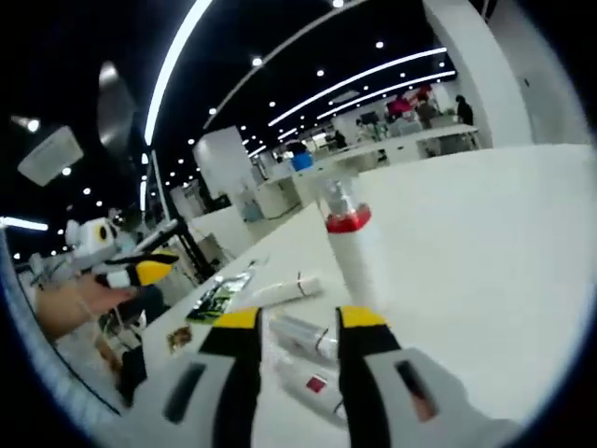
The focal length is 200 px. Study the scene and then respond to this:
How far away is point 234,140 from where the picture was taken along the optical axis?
456.8 centimetres

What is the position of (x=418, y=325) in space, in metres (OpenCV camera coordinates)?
(0.128, 0.111, 0.161)

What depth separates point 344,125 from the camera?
17.727 feet

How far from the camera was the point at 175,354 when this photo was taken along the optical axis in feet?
0.772

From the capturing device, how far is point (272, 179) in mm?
3456

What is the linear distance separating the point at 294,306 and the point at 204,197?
5329 mm

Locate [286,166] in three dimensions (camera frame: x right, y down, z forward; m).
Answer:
(-0.226, -0.989, 3.352)

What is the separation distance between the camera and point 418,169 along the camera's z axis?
2.200 ft

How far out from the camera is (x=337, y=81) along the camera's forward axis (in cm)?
380.7

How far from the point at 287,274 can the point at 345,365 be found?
0.313 m

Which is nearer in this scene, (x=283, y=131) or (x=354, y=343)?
(x=354, y=343)

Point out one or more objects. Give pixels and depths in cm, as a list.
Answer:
- long tube (280, 292): 29.3 cm

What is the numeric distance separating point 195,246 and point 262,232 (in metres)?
2.592

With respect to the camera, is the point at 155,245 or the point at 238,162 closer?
the point at 155,245

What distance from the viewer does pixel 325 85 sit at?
3.998 metres

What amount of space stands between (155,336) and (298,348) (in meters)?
0.362

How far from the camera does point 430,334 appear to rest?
0.467ft

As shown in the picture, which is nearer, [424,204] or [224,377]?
[224,377]
